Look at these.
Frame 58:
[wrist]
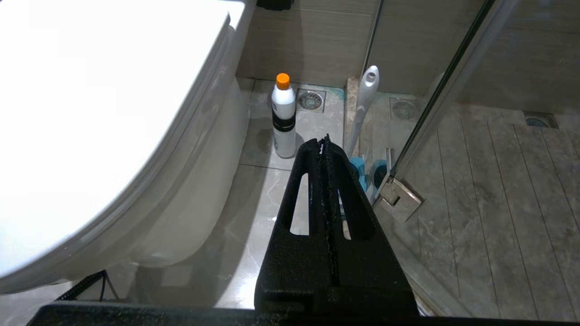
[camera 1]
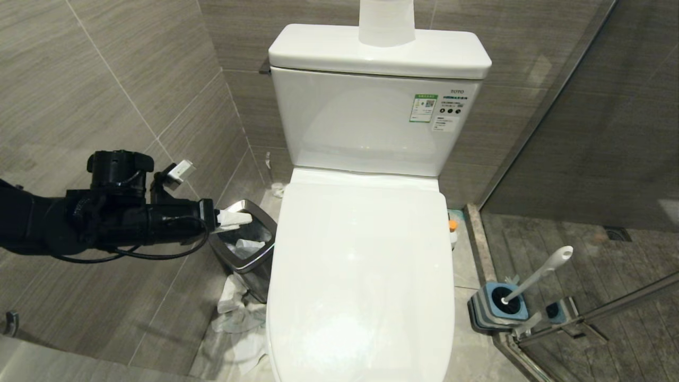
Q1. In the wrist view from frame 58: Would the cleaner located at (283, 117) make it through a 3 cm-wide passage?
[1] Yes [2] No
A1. [2] No

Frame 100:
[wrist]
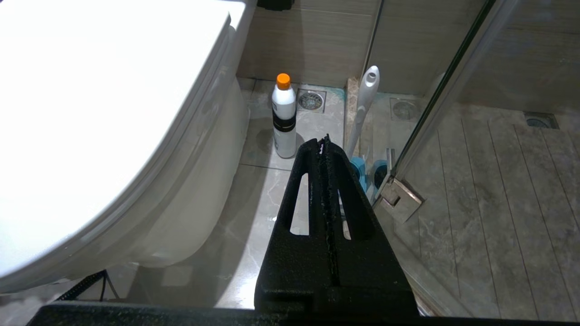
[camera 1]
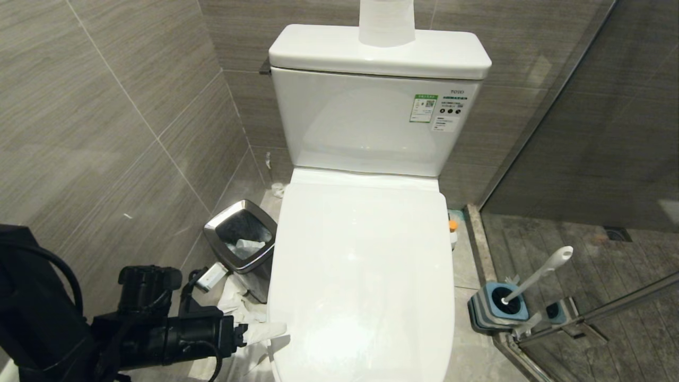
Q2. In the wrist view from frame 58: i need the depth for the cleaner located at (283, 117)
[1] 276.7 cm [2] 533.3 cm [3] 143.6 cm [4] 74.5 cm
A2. [4] 74.5 cm

